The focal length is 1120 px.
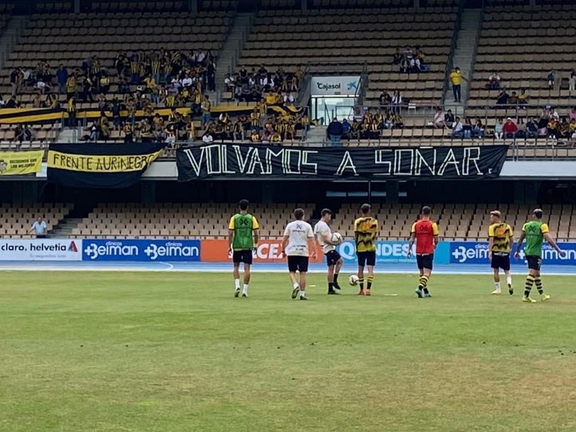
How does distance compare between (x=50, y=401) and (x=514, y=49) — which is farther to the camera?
(x=514, y=49)

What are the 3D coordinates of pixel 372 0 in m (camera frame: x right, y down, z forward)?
(4.43, -11.37, 59.38)

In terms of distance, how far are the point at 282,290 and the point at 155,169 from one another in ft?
76.3

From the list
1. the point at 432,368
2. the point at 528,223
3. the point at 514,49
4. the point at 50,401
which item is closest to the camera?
the point at 50,401

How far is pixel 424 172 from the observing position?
152 ft

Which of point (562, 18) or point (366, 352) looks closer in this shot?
point (366, 352)

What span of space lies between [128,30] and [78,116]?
28.0ft

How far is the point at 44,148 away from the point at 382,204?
15254mm

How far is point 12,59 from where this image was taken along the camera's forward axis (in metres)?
58.2

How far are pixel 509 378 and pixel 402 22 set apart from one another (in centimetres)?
4818

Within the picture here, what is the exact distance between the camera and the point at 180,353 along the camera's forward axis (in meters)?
13.0

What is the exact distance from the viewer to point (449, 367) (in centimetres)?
1188

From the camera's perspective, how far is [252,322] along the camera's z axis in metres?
17.0

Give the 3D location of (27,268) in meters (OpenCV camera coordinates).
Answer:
(-9.48, 1.91, 40.61)

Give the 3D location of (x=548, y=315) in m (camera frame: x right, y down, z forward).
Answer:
(4.30, 1.64, 18.73)

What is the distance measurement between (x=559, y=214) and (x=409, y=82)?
31.8 feet

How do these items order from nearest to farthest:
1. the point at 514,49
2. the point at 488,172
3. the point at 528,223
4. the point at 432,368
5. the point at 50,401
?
the point at 50,401, the point at 432,368, the point at 528,223, the point at 488,172, the point at 514,49

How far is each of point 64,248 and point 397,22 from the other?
21651 mm

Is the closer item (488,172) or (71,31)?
(488,172)

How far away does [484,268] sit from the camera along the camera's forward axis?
41.7 metres

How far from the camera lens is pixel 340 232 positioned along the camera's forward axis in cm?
4787

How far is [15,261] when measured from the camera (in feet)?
154

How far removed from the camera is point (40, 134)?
171 ft
